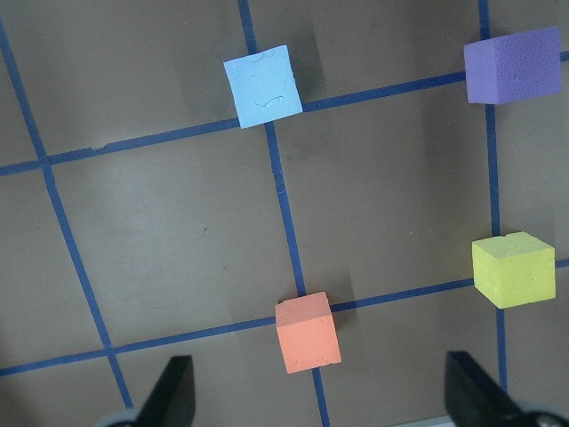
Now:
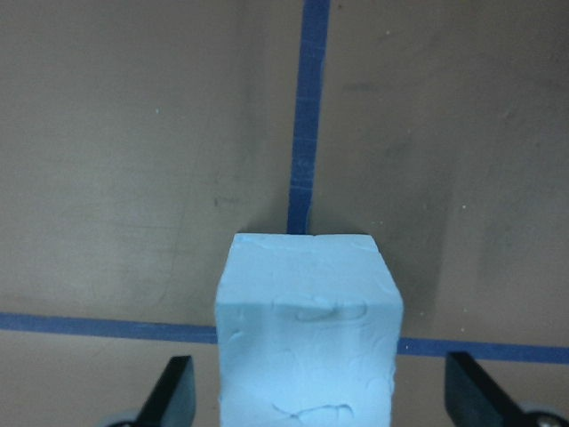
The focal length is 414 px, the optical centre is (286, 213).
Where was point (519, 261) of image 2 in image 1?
[354, 48]
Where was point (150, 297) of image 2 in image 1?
[200, 110]
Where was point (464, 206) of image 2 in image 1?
[320, 28]
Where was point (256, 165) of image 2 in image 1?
[229, 34]
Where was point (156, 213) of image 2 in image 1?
[193, 68]
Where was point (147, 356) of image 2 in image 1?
[205, 143]
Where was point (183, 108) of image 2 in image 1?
[194, 18]
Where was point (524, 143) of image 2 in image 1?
out of view
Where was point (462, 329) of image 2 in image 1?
[342, 89]
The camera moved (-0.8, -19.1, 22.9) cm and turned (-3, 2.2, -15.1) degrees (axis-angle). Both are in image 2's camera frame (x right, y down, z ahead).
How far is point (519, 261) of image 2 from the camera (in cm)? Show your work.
Same point in image 1: (354, 48)
Lens distortion: small
With the camera's turn undone = (354, 48) rotated by (3, -2.2, 15.1) degrees = (383, 46)
Disparity in y = 46 - 261 = -215 px
Pixels from centre = 46 - 213 = -167 px
Depth = (focal length * move down - pixels from centre * move ahead) / disparity = (414 * (-19.1) - (-167) * 22.9) / (-215) = (-7907.4 - (-3824.3)) / (-215) = -4083.1 / (-215) = 19.0 cm
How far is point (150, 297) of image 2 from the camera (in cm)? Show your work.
Same point in image 1: (200, 110)
Lens distortion: small
With the camera's turn undone = (200, 110) rotated by (3, -2.2, 15.1) degrees = (215, 64)
Disparity in y = 64 - 297 = -233 px
Pixels from centre = 64 - 213 = -149 px
Depth = (focal length * move down - pixels from centre * move ahead) / disparity = (414 * (-19.1) - (-149) * 22.9) / (-233) = (-7907.4 - (-3412.1)) / (-233) = -4495.3 / (-233) = 19.3 cm
